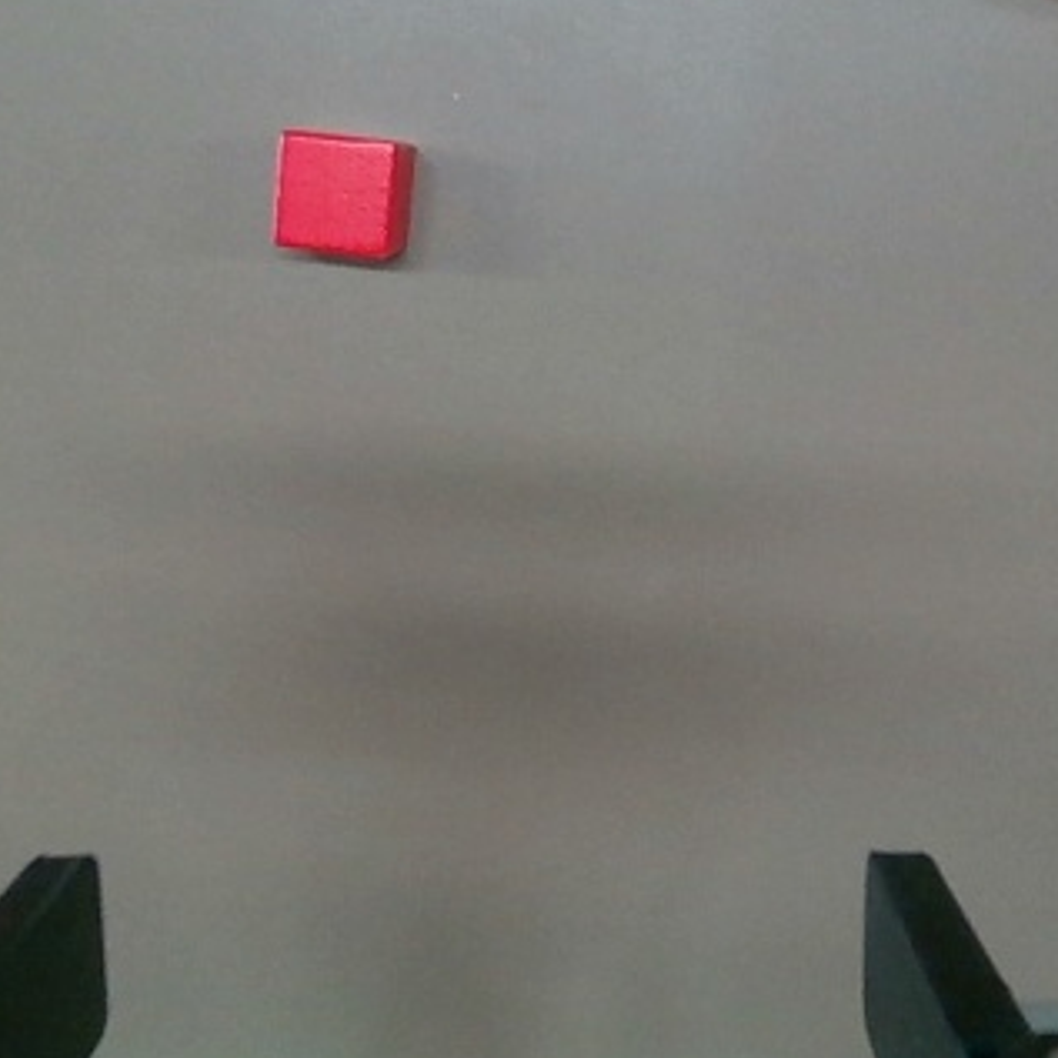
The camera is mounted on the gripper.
Tell me how wide the red block at (338,181) is.
Answer: 5.4 cm
